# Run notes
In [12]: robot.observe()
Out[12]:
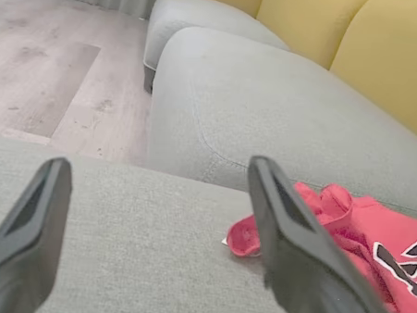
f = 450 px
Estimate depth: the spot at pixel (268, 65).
1192 millimeters.
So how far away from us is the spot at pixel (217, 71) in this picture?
994 millimeters.
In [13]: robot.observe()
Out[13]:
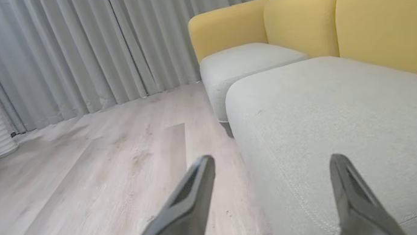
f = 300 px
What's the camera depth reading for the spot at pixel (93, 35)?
3251 millimeters.
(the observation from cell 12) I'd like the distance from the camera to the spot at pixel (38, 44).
1986 millimeters.
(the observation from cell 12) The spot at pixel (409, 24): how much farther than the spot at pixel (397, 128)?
305 millimeters.
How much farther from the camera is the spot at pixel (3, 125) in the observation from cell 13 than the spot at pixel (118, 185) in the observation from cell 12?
2371 millimeters.
